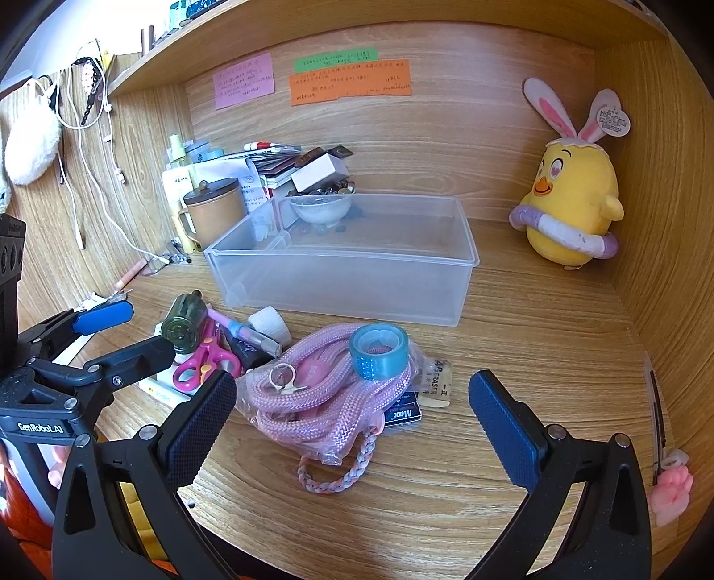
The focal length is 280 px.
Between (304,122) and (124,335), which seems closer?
(124,335)

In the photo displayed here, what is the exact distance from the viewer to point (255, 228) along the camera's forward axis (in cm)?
33.3

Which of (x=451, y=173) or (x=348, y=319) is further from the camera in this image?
(x=451, y=173)

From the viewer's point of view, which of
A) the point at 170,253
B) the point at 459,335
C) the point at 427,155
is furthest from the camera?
the point at 170,253

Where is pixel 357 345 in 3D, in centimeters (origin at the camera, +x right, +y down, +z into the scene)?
(0.4, 3.2, 17.7)

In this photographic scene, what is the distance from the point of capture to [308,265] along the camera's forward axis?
0.772 ft

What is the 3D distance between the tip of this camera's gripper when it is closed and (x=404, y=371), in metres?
0.058

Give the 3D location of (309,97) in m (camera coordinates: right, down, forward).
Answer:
(-0.072, -0.341, 0.381)

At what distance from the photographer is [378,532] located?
0.117 m

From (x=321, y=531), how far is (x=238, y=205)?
395 millimetres

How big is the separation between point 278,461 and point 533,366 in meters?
0.215

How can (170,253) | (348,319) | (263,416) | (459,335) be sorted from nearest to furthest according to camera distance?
(263,416), (459,335), (348,319), (170,253)

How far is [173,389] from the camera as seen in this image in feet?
0.650

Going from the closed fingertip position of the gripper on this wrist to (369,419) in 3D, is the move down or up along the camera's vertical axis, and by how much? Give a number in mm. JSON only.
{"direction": "down", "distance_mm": 39}

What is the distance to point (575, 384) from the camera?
0.169 m

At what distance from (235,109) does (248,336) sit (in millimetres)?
477

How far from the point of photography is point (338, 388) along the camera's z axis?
16.5 cm

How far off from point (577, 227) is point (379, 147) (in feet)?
1.063

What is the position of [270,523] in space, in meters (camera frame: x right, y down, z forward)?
(-0.050, 0.141, 0.123)

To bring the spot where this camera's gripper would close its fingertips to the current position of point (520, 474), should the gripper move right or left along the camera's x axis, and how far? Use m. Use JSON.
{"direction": "right", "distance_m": 0.048}

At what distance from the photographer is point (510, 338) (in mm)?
224

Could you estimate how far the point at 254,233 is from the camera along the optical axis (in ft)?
1.091

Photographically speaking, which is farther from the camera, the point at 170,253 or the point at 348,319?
the point at 170,253

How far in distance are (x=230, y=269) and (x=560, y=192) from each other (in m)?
0.383

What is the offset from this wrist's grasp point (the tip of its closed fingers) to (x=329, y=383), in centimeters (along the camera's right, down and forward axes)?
(-1.5, 1.8, 3.6)

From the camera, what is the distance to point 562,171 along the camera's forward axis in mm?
233

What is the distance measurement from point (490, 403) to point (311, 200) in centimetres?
34.2
